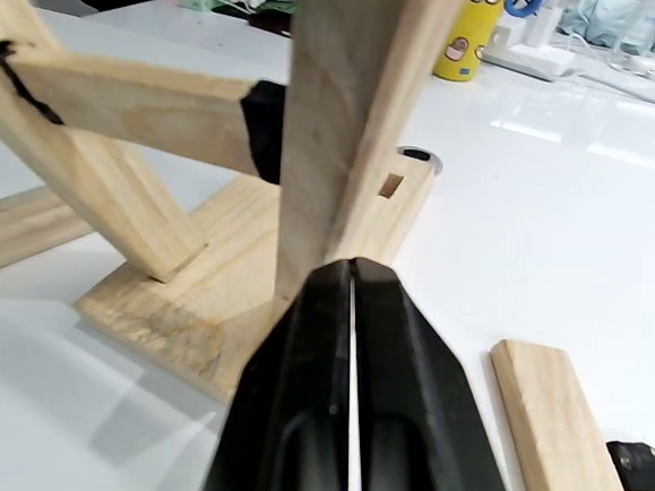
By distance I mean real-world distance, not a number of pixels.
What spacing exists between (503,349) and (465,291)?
2.22 inches

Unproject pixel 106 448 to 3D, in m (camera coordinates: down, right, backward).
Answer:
(0.094, -0.101, -0.159)

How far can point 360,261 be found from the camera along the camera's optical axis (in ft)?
0.288

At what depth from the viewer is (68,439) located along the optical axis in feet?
0.527

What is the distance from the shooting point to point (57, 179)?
150 mm

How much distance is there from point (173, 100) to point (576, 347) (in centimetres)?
24.9

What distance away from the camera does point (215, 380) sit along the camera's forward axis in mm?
167

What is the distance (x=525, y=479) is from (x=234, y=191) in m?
0.249

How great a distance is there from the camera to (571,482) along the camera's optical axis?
0.140 m

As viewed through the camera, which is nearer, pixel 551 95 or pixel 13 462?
pixel 13 462

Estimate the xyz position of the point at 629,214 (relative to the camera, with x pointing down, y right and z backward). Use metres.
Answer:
(-0.029, 0.282, -0.310)

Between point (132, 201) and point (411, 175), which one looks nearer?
point (132, 201)

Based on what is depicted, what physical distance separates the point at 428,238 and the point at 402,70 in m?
0.219

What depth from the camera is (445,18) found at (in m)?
0.066

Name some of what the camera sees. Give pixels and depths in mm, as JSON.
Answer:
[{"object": "black-ended loose crossbar", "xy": [649, 475], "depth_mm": 149}]

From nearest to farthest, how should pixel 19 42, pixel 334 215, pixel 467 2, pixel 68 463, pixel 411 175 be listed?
1. pixel 334 215
2. pixel 19 42
3. pixel 68 463
4. pixel 411 175
5. pixel 467 2

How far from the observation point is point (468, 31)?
480 mm

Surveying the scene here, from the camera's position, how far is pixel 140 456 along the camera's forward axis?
0.157 meters
